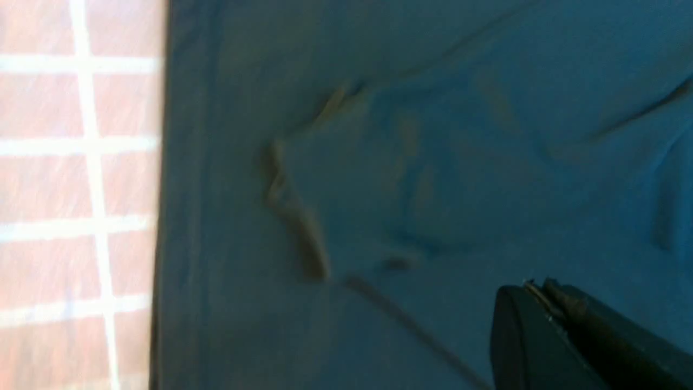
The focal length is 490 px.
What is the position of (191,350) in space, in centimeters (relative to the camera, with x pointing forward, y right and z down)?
(24.7, -7.9, 7.5)

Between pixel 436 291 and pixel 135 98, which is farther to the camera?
pixel 436 291

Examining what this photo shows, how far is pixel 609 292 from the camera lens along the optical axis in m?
0.355

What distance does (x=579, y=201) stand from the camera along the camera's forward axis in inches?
13.44

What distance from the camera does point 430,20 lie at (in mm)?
298

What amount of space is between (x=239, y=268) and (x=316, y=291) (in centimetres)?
4.5

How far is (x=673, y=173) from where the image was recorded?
37.2 centimetres

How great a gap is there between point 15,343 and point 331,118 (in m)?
0.186

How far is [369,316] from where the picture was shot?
284 mm

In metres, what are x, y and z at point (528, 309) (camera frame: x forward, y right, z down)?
(0.103, 0.038, 0.023)

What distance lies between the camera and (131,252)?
0.238 metres

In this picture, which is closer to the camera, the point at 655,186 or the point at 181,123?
the point at 181,123

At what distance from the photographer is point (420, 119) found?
0.294m

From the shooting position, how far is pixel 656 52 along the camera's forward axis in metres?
0.373

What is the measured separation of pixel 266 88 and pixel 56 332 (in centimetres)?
15.5

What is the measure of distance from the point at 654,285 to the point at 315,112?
29.3 cm

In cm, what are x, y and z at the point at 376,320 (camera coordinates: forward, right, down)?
(28.6, 1.6, 7.0)

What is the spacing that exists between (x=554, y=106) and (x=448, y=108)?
0.086 metres

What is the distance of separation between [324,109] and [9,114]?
0.149 m

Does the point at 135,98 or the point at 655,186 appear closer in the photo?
the point at 135,98

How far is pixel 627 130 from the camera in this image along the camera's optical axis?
0.357 meters
